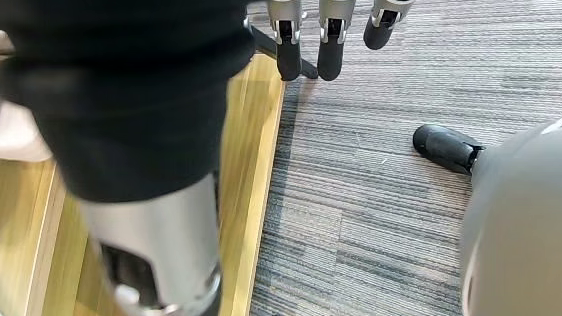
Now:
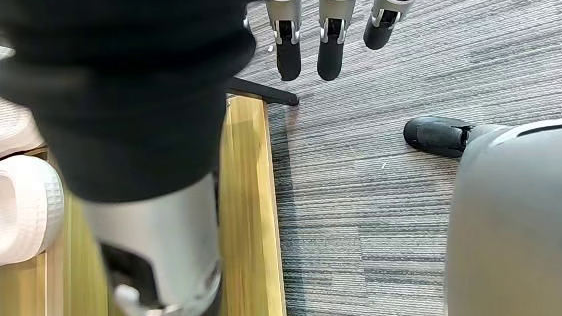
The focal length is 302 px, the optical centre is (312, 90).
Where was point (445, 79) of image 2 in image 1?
[470, 95]
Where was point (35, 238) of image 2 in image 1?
hidden
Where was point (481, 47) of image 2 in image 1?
[516, 73]
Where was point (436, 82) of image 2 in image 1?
[460, 95]
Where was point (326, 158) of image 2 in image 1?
[330, 138]
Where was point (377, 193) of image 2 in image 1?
[370, 185]
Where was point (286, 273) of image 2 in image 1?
[263, 234]
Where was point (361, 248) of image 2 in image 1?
[340, 231]
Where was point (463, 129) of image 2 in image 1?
[474, 148]
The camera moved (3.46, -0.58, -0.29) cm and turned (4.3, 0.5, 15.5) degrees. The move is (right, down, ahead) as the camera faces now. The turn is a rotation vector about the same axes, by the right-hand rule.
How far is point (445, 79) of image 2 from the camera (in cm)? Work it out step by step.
In image 1: (470, 95)
Lens distortion: small
Without the rotation = (470, 95) rotated by (-4.3, -0.5, -15.5) degrees = (465, 75)
Shift in x = 465 − 445 = 20 px
Pixels from centre = 465 − 312 = 153 px
Depth = (focal length × move right − pixels from centre × move ahead) / shift = (302 × 3.46 − 153 × (-0.29)) / 20 = (1044.92 − (-44.37)) / 20 = 1089.29 / 20 = 54.5 cm
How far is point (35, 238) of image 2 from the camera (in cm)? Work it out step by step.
In image 1: hidden, so can't triangulate
Depth by eye ≈ 24.2 cm
